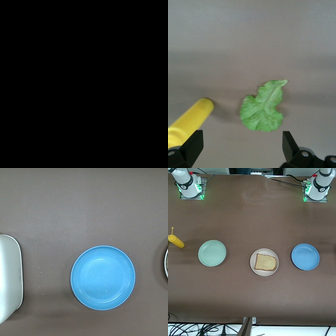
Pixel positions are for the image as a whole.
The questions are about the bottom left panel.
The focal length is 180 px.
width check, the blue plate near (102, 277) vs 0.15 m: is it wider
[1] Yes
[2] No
1
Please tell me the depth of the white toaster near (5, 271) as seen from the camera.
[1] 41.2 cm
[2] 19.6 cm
1
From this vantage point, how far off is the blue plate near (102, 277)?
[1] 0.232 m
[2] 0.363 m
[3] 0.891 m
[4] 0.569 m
4
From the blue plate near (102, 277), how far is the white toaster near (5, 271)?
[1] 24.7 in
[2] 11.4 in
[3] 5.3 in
2
